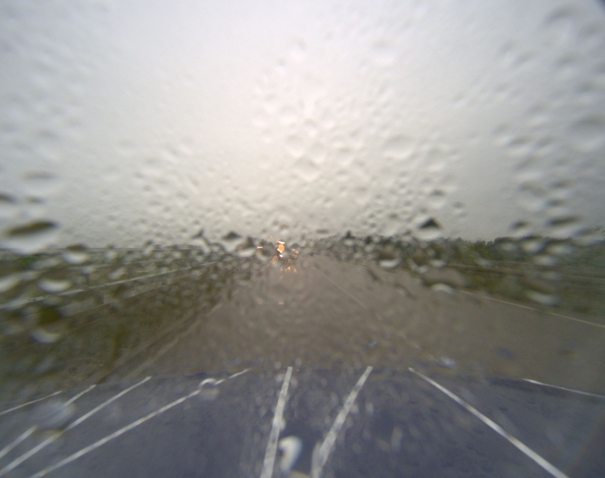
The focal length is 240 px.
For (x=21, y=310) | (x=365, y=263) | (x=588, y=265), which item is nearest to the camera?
(x=21, y=310)

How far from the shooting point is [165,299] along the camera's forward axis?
5160 millimetres

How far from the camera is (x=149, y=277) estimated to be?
10231mm

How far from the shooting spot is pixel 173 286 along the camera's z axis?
20.2 feet

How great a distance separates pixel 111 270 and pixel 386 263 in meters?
14.8

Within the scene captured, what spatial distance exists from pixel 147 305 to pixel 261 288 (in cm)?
523

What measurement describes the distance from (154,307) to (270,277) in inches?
324

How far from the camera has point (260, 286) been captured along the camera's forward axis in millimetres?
9945

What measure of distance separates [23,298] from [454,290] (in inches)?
503

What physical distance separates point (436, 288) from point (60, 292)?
1268 centimetres

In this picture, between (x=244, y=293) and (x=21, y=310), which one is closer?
(x=21, y=310)

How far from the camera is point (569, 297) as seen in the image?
6703mm

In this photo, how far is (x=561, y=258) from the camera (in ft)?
30.3

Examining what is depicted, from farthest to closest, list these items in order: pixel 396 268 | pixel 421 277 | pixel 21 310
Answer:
pixel 396 268 → pixel 421 277 → pixel 21 310

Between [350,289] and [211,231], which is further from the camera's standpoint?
[211,231]

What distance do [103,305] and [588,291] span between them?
9752 millimetres

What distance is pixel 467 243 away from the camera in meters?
15.9

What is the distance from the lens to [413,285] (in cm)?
975

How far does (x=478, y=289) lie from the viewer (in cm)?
778

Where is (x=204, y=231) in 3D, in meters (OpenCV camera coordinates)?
(-5.81, -0.42, 13.67)

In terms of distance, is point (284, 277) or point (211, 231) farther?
point (211, 231)

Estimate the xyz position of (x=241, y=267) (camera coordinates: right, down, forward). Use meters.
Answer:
(-3.59, 1.65, 13.61)

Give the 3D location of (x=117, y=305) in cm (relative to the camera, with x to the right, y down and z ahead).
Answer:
(-406, 147, 491)
